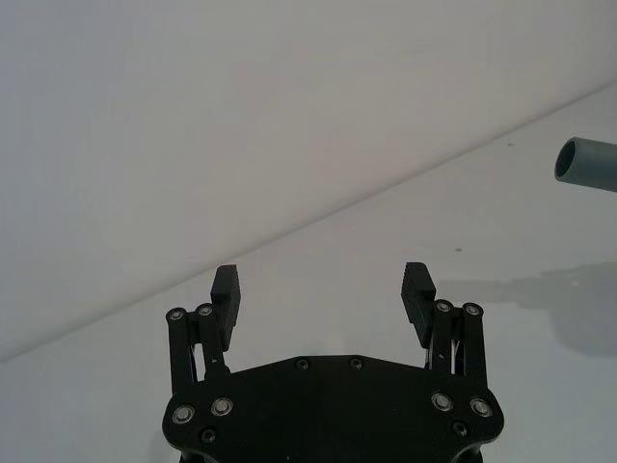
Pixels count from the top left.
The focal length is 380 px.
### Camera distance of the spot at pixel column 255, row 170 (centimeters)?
Somewhere near 46cm.

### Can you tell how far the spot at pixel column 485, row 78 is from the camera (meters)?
About 0.54m.

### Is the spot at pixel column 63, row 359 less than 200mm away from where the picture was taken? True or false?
false

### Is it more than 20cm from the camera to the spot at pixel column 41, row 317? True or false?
true

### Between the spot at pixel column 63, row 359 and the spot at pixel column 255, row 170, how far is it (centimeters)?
The distance is about 29cm.

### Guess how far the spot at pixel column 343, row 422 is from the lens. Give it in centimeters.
I'd estimate 10cm.

